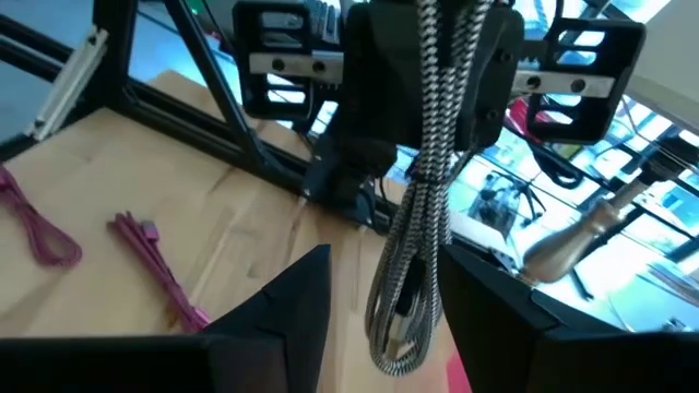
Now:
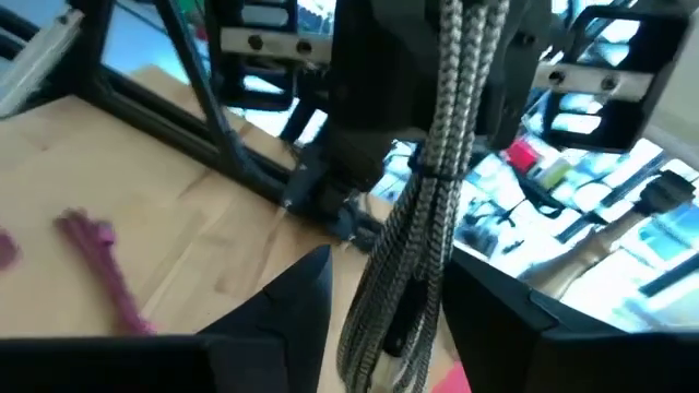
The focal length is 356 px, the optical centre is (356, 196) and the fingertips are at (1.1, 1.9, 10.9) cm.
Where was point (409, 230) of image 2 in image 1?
[409, 225]
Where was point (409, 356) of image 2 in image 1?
[414, 318]
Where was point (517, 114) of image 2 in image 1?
[499, 115]
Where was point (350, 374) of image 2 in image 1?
[372, 331]
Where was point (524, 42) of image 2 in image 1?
[502, 58]
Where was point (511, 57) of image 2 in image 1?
[491, 72]
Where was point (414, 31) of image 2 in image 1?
[407, 65]
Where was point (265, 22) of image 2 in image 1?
[284, 45]
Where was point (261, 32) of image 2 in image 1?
[282, 55]
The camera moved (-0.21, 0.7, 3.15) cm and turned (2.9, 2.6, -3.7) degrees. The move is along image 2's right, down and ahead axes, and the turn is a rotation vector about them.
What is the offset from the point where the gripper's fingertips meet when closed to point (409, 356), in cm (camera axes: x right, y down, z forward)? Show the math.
Match in image 1: (414, 318)
Lens distortion: small
With the camera's turn undone = (414, 318) rotated by (-2.9, -2.6, 3.7) degrees = (390, 341)
Parallax in x = 390 - 409 = -19 px
Pixels from centre = 390 - 356 = 34 px
Depth = (focal length × move right - pixels from centre × move ahead) / parallax = (356 × (-0.21) - 34 × 3.15) / (-19) = (-74.76 - 107.1) / (-19) = -181.86 / (-19) = 9.6 cm
Right of the camera = (x - centre x) × depth / focal length = (409 - 356) × 9.6 / 356 = 1.4 cm
Down from the camera = (y - centre y) × depth / focal length = (356 - 196) × 9.6 / 356 = 4.3 cm
Offset = (right, down, depth) - fingertips = (1.4, 4.3, 9.6) - (1.1, 1.9, 10.9) = (0.3, 2.4, -1.3) cm
Between the fingers? no
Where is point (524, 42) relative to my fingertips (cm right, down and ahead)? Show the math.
Match in image 1: (502, 58)
Lens distortion: small
With the camera's turn undone = (502, 58) rotated by (-2.9, -2.6, 3.7) degrees = (489, 89)
Parallax in y = 89 - 42 = 47 px
Pixels from centre = 89 - 196 = -107 px
Depth = (focal length × move down - pixels from centre × move ahead) / parallax = (356 × 0.7 - (-107) × 3.15) / 47 = (249.2 - (-337.05)) / 47 = 586.25 / 47 = 12.5 cm
Right of the camera = (x - centre x) × depth / focal length = (524 - 356) × 12.5 / 356 = 5.9 cm
Down from the camera = (y - centre y) × depth / focal length = (42 - 196) × 12.5 / 356 = -5.4 cm
Offset = (right, down, depth) - fingertips = (5.9, -5.4, 12.5) - (1.1, 1.9, 10.9) = (4.8, -7.3, 1.6) cm
Between the fingers? no
